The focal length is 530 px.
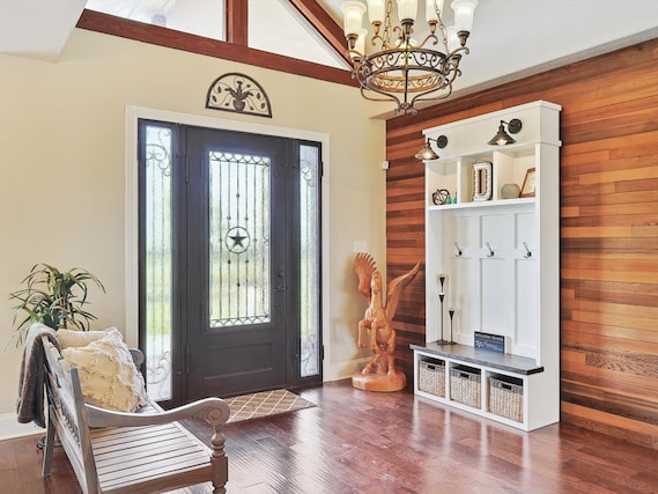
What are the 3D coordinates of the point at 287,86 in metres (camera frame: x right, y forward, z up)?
(-0.38, 4.86, 1.46)

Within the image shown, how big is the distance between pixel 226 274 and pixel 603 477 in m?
3.09

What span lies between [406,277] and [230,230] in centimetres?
164

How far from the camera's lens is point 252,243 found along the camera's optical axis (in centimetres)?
468

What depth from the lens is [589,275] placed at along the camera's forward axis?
3.78 m

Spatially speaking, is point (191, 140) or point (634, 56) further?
point (191, 140)

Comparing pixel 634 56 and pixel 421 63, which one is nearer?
pixel 421 63

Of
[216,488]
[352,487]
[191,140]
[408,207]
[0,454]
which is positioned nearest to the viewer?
[216,488]

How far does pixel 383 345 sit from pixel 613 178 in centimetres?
235

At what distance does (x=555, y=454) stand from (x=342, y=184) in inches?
118

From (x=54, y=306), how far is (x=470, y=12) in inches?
121

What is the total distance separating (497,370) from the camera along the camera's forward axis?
3.90m

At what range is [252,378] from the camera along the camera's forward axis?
15.5ft

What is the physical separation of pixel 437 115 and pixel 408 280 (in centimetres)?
158

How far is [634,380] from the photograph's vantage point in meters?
3.50

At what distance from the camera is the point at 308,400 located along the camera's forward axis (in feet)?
14.7

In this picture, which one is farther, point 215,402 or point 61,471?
point 61,471

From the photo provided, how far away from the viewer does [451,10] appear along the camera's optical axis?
4211mm

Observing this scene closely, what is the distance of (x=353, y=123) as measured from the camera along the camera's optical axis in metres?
5.30

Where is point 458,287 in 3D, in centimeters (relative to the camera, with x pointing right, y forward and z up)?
(117, 477, -36)

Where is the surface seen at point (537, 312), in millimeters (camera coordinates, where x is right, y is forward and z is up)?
(1504, 3809, -476)

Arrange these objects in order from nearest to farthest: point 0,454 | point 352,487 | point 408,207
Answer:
point 352,487
point 0,454
point 408,207

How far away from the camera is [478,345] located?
441cm
